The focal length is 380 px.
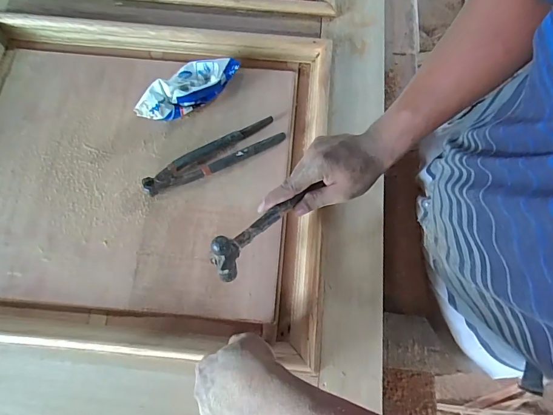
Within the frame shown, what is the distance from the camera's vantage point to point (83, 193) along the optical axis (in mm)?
562

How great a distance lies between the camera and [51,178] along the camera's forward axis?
569 millimetres

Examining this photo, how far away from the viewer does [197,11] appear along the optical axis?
66.3 cm

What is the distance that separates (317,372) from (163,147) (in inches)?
15.44

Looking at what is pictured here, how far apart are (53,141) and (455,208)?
57.1 centimetres

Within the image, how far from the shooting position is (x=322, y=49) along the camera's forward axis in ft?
2.060

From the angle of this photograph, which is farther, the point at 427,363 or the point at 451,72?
the point at 427,363

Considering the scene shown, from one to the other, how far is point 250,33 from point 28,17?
0.377m

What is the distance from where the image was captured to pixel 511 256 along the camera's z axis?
29.9 cm

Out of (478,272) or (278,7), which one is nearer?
(478,272)

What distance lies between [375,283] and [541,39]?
351 mm

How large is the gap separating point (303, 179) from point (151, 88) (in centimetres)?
27.1

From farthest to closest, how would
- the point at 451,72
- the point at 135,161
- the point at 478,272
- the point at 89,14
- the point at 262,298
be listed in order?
the point at 89,14 > the point at 135,161 > the point at 262,298 > the point at 451,72 > the point at 478,272

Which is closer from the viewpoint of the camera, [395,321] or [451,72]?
[451,72]

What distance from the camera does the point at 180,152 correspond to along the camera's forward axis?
0.586m

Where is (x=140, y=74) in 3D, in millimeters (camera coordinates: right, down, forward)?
(-227, -221, 632)

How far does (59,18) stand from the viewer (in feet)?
2.103

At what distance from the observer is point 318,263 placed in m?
0.515

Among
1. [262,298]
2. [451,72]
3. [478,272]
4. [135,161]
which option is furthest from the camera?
[135,161]

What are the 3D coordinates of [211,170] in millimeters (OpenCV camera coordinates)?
(-96, -54, 562)

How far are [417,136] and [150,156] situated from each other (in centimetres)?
38.5

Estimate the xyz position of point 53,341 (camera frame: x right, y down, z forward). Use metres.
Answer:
(-0.280, 0.168, 0.476)

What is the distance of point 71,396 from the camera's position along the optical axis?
0.467m
